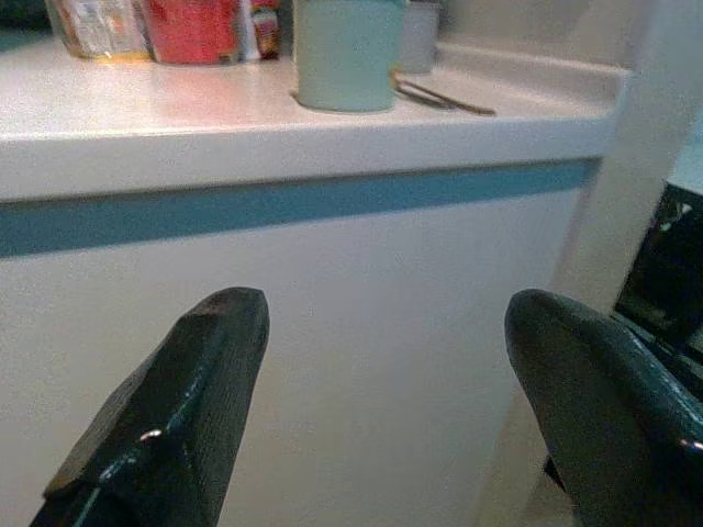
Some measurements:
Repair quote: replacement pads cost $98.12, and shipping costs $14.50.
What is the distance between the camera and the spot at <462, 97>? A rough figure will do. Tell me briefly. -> Around 432 millimeters.
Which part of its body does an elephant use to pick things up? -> An elephant picks things up with its trunk.
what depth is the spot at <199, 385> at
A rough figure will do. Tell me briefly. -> Somewhere near 63 millimeters.
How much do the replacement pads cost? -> $98.12
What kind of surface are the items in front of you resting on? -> They are resting on a white countertop.
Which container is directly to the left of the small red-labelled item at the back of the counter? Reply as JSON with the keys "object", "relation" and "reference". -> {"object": "red container", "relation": "left of", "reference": "small red-labelled item"}
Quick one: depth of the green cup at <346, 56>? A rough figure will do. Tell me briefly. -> 318 millimeters, roughly.
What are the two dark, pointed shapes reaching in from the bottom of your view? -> They are the fingers of your gripper.
